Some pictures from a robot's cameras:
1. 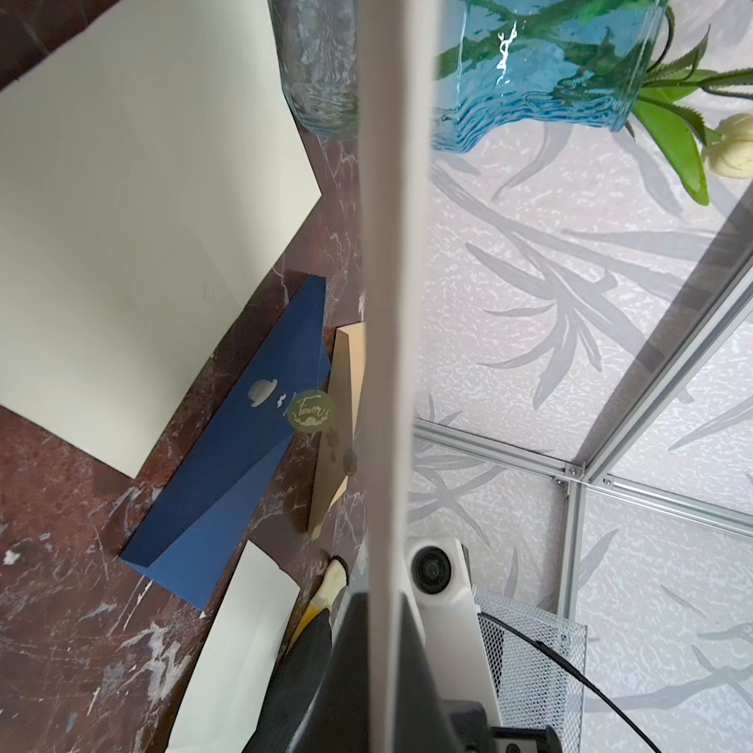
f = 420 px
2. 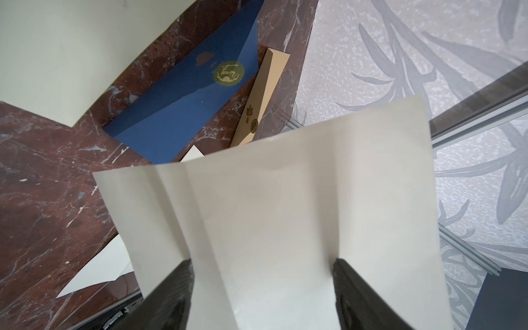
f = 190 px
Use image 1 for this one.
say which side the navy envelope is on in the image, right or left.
Left
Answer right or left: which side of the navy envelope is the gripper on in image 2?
Right
